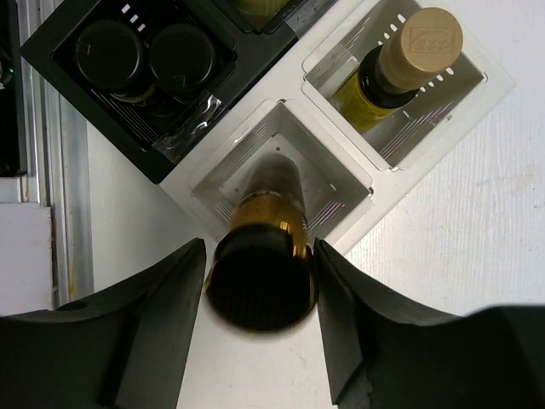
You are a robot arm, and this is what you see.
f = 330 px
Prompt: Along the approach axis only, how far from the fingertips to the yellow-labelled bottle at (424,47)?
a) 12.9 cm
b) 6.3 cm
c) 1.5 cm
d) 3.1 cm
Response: b

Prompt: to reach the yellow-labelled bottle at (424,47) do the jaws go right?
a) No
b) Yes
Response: b

